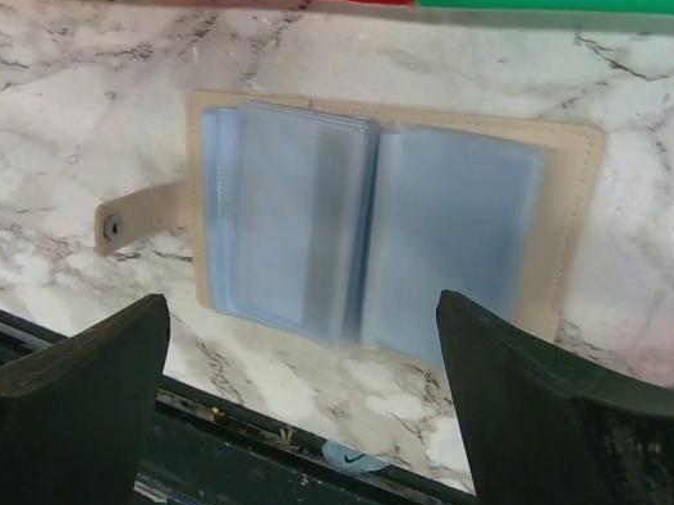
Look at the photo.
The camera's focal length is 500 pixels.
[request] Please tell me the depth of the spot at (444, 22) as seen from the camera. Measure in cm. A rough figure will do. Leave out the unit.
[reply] 17
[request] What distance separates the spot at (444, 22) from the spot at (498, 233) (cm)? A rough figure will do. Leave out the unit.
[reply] 7
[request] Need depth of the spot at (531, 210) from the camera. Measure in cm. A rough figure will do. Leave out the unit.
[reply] 16
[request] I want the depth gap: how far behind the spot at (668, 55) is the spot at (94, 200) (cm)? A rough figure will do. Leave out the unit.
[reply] 10
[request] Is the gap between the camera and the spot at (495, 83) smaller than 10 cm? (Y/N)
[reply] N
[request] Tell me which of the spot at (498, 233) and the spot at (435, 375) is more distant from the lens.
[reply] spot at (435, 375)
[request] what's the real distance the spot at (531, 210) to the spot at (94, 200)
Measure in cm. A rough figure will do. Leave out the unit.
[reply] 21
